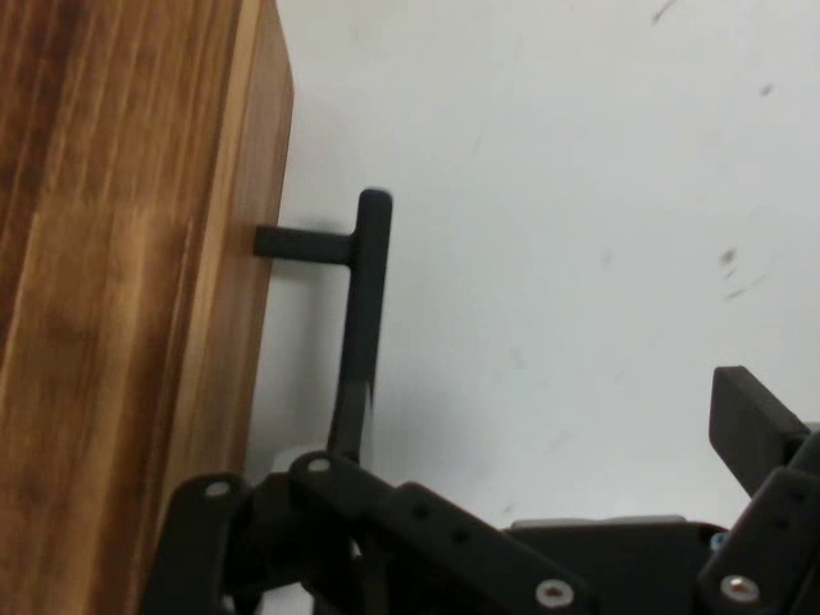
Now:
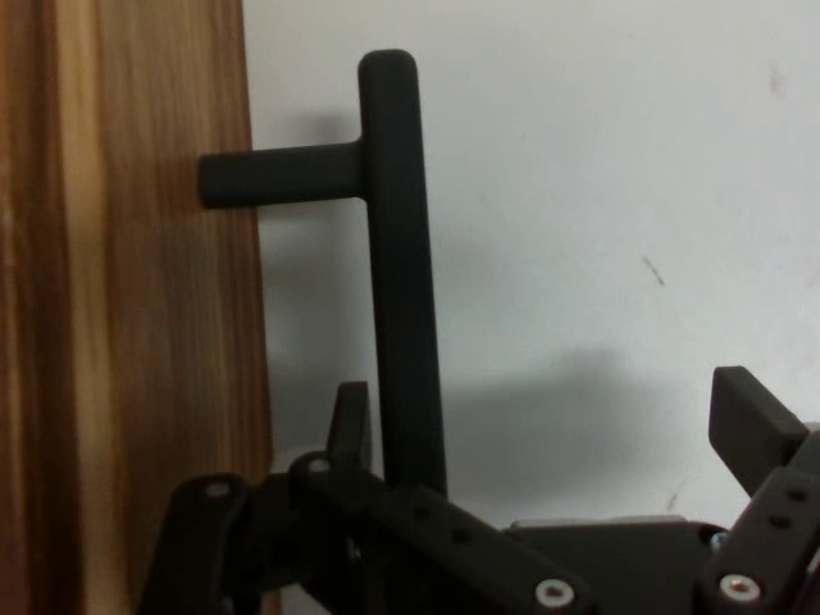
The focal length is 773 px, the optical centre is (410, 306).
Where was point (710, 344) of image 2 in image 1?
[542, 411]
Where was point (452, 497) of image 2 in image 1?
hidden
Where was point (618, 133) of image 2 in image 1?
[507, 270]
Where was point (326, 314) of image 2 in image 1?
[299, 346]
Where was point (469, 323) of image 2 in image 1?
[393, 369]
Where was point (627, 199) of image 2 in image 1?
[506, 310]
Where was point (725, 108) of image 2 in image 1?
[573, 268]
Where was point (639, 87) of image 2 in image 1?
[524, 245]
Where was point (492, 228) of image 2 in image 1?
[419, 312]
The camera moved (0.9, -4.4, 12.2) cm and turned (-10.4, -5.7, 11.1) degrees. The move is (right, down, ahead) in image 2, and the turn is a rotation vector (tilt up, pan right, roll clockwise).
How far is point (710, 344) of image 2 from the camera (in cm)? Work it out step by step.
In image 1: (542, 411)
Lens distortion: small
Corrected for the turn = (542, 411) rotated by (10.4, 5.7, -11.1) degrees = (626, 236)
Shift in y = 236 - 344 = -108 px
Pixels from centre = 236 - 306 = -70 px
Depth = (focal length * move down - pixels from centre * move ahead) / shift = (773 * (-4.4) - (-70) * 12.2) / (-108) = (-3401.2 - (-854)) / (-108) = -2547.2 / (-108) = 23.6 cm
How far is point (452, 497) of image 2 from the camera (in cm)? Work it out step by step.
In image 1: hidden, so can't triangulate
Depth by eye ~ 24.2 cm
